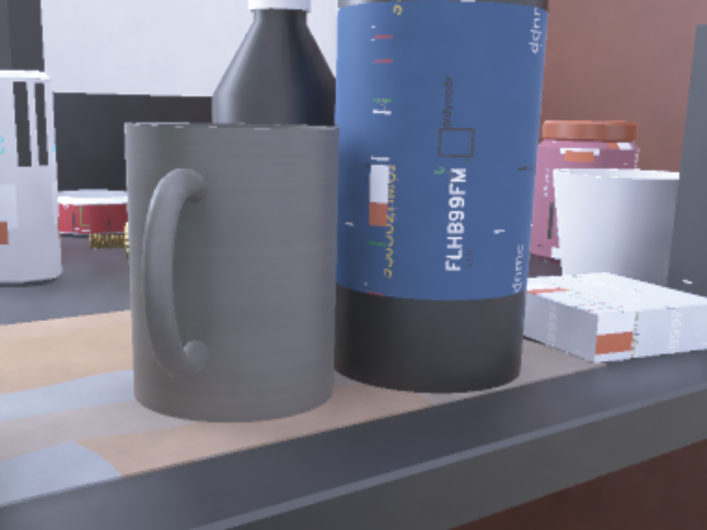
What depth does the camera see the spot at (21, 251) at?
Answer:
Around 55.1 cm.
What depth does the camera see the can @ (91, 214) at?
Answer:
Around 76.5 cm.
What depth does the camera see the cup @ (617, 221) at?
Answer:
Around 53.9 cm.
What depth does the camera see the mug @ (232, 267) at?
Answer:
Around 31.3 cm.
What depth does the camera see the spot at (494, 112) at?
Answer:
Around 34.9 cm.
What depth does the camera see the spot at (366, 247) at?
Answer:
Around 36.5 cm.
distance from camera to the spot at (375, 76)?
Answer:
Around 35.2 cm.
